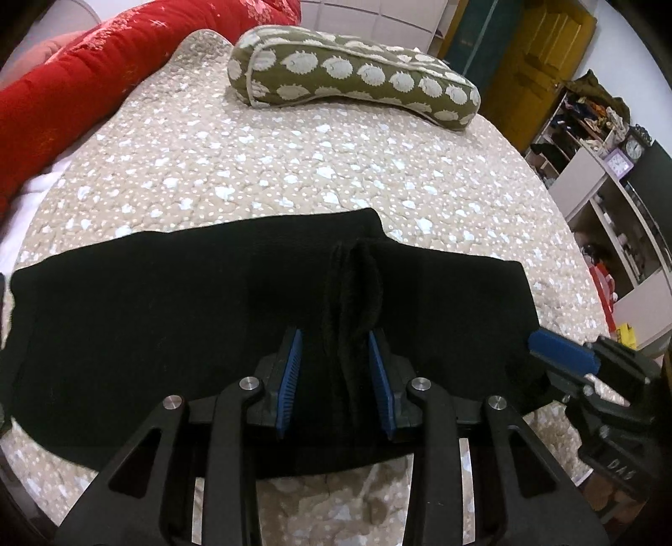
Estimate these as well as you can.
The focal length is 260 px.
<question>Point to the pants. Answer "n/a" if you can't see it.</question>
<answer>(168, 336)</answer>
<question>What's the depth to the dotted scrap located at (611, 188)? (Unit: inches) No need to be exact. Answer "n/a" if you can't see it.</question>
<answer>n/a</answer>
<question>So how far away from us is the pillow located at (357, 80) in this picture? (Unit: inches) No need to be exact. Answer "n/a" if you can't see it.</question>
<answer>About 11 inches.</answer>
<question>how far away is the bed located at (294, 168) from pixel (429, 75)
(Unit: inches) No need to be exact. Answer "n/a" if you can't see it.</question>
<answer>About 11 inches.</answer>
